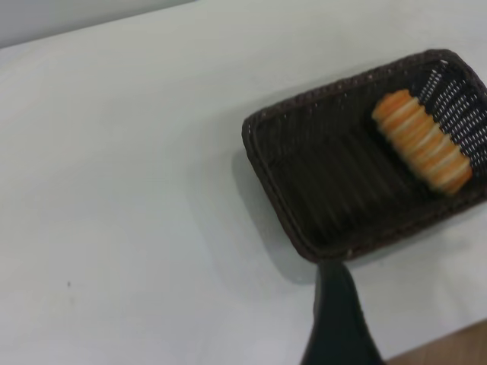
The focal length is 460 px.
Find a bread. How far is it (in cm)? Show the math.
Pixel: (422, 140)
Edge pixels: (382, 99), (461, 187)
Size in the image = sqrt((461 - 382)^2 + (187 - 99)^2) = 118 px
Physical size ≈ 14.5 cm
Depth = focal length * physical size / size in the image = 460 * 14.5 / 118 = 56.5 cm
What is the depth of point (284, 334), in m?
0.534
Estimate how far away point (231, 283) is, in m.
0.554
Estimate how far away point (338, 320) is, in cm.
9.5
